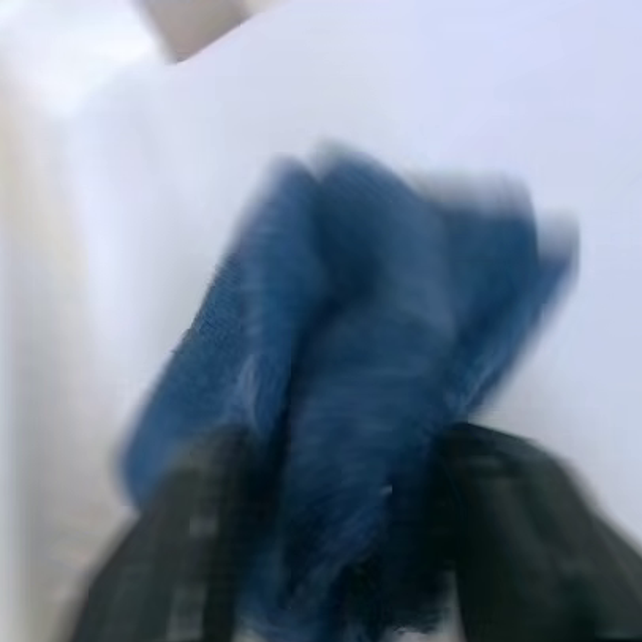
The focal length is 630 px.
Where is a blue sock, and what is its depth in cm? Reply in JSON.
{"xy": [353, 413], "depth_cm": 8.3}
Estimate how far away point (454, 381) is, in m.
0.088
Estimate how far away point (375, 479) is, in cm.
8.0
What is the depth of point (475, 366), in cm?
9.4
